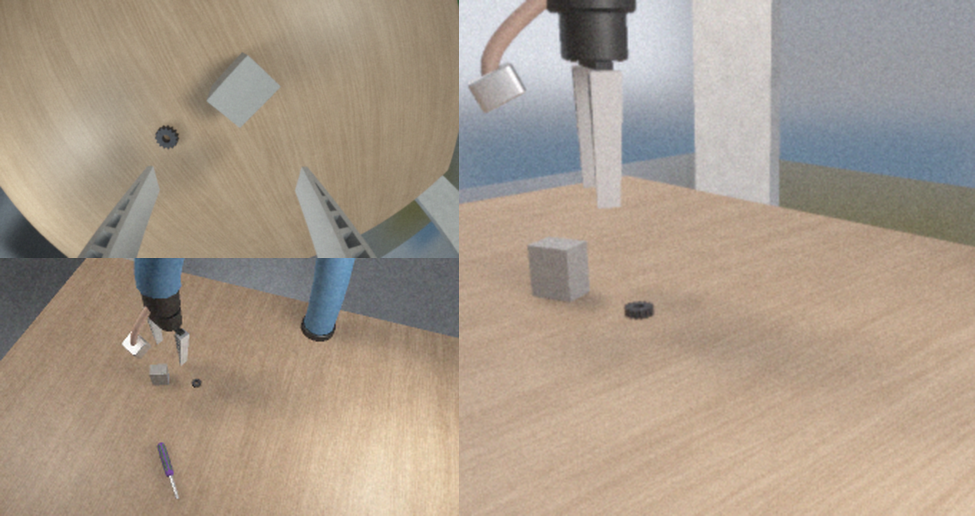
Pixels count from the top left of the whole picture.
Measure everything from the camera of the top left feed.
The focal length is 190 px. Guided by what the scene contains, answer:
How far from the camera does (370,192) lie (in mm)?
227

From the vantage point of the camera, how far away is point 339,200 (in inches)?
8.98

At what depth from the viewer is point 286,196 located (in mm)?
218

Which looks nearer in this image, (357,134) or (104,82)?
(104,82)

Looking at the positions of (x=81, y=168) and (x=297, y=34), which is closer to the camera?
(x=297, y=34)

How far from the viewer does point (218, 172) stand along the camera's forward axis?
200 millimetres

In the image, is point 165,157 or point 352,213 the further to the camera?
point 352,213

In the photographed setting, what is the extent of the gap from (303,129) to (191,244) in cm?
24.6

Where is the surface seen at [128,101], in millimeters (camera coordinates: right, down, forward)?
(-98, -27, 164)

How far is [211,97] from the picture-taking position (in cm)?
11.8

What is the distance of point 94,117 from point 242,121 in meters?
0.162

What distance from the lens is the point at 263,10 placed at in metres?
0.133

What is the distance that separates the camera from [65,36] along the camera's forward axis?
0.426ft

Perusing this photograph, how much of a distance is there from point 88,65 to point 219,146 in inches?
6.23

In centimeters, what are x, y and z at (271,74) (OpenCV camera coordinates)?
(3.6, -4.6, 15.6)

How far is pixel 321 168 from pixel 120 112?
0.226m

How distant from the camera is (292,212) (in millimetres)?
233
